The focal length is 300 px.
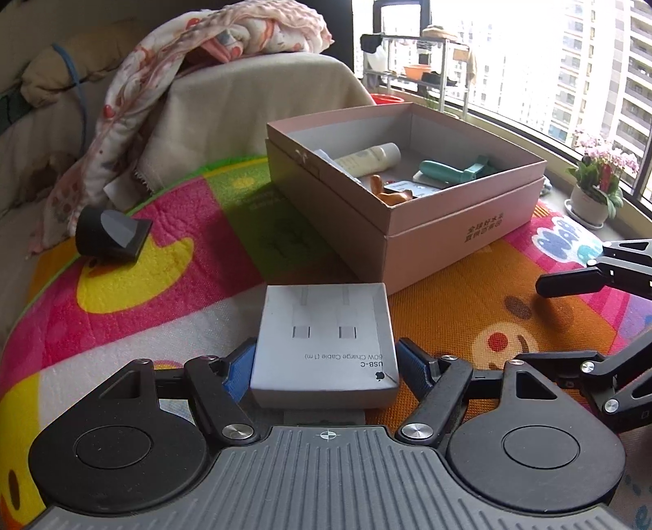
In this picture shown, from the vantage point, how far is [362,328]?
0.15m

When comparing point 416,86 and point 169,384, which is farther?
point 416,86

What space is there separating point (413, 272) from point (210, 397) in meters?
0.15

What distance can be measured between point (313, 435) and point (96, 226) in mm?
264

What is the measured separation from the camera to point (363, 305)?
0.515 feet

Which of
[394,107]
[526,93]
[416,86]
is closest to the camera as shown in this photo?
[394,107]

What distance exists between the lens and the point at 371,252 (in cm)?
18.1

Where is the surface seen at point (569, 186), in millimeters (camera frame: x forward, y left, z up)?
(1394, -1501, 507)

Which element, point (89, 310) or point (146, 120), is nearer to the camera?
point (89, 310)

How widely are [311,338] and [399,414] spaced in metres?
0.06

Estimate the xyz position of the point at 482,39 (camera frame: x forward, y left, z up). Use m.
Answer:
(1.630, -1.207, 1.770)

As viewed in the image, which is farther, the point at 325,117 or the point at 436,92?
the point at 436,92

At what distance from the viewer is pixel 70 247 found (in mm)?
267

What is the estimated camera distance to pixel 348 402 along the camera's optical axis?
0.421ft

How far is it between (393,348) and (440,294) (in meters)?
0.08

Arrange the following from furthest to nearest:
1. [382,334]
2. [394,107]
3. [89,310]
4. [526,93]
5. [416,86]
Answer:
[416,86] → [526,93] → [394,107] → [89,310] → [382,334]

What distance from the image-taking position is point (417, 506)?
0.04m

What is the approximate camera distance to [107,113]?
1.019ft

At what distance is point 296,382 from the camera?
125 millimetres

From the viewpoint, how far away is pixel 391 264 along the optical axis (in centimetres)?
17.5

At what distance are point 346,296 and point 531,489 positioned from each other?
132mm

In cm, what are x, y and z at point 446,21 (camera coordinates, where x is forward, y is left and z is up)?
(172.2, -97.8, 200.7)

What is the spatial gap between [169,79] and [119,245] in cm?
25.0
